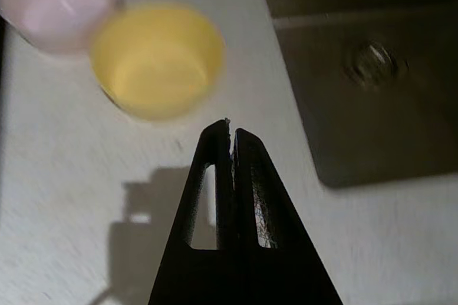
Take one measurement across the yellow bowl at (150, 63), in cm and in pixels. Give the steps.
Physical size: about 12.0 cm
Opposite edges: (110, 97), (205, 18)
Size in the image = sqrt((205 - 110)^2 + (97 - 18)^2) = 124 px
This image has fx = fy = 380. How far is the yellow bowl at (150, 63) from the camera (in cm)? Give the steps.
Distance from the camera = focal length * physical size / size in the image = 380 * 12.0 / 124 = 36.8 cm
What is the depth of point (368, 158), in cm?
60.3
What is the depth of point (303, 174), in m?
0.342
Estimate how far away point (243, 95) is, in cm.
37.8
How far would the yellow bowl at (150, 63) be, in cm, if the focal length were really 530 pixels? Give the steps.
Distance from the camera = focal length * physical size / size in the image = 530 * 12.0 / 124 = 51.3 cm
